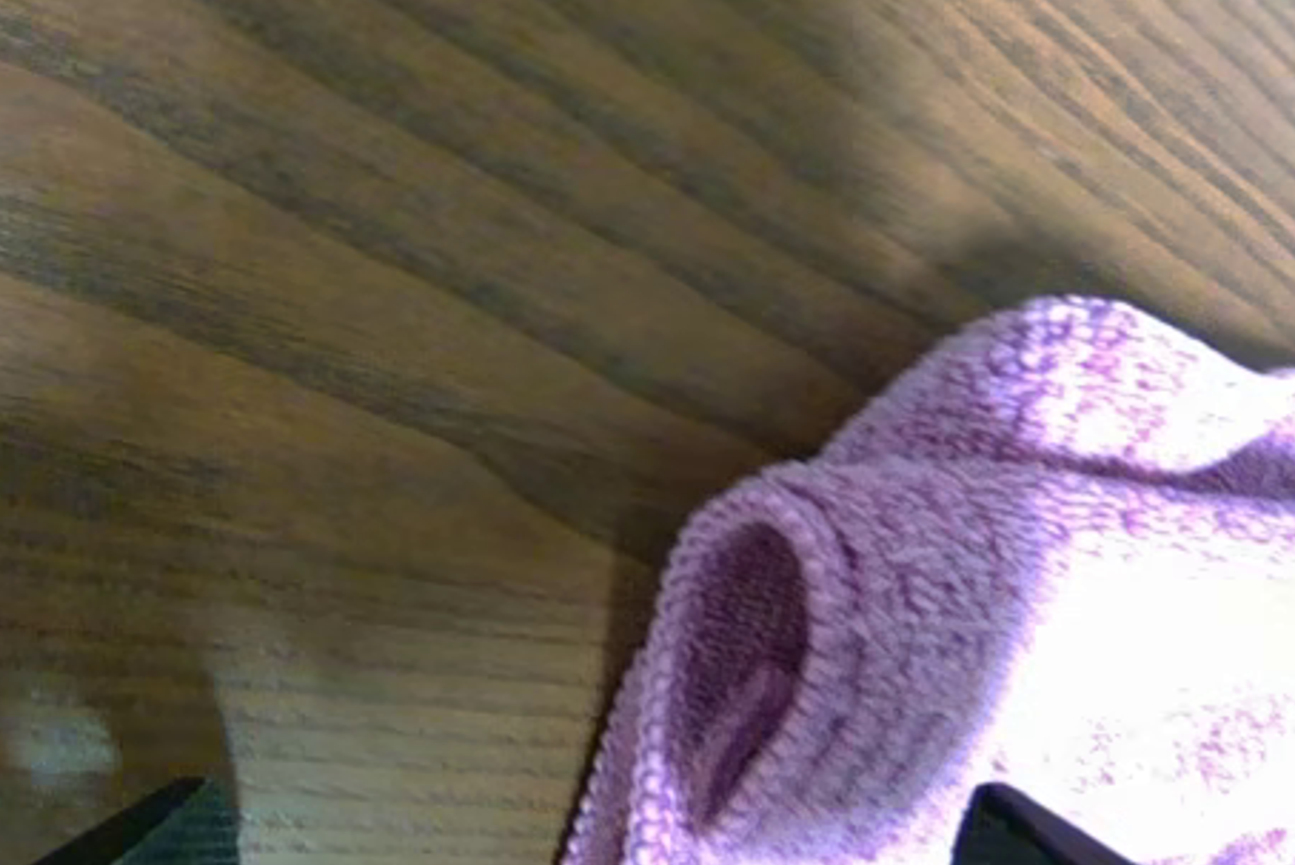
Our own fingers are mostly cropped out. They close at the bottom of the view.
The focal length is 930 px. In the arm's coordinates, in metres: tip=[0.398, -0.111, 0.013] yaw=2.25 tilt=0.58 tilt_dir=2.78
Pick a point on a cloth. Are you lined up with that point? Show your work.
Cloth: at (1108, 586)
Spot straight below the gripper: (490, 747)
Offset right in the picture ≈ 0.079 m
Offset up in the picture ≈ 0.017 m
Picture right, in the arm's axes = (cos(yaw), sin(yaw)) = (cos(2.25), sin(2.25)) = (-0.628, 0.778)
Picture up, in the arm's axes = (-sin(yaw), cos(yaw)) = (-0.778, -0.628)
Move = offset right × picture right + offset up × picture up = 0.079 × (-0.628, 0.778) + 0.017 × (-0.778, -0.628) = (-0.063, 0.051) m
Goal = tip + move = (0.398, -0.111) + (-0.063, 0.051) = (0.335, -0.060) m
Length of the move = √((-0.063)² + 0.051²) = 0.081 m
Lined up (within 0.02 m)? 0.081 ≥ 0.02, so no
